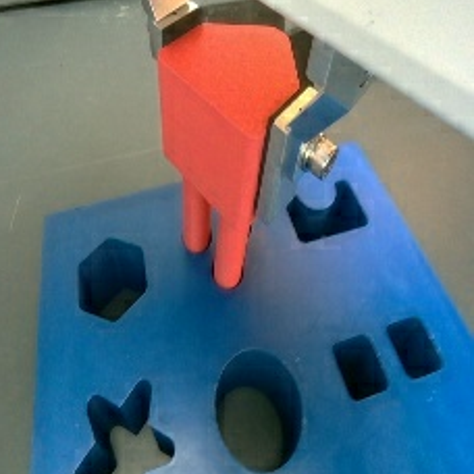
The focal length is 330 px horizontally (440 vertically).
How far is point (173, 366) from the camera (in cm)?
16.7
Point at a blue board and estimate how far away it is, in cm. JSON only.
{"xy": [364, 358], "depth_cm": 18.0}
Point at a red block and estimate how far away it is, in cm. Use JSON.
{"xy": [221, 86], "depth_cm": 13.1}
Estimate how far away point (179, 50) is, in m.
0.13
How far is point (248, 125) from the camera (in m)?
0.12
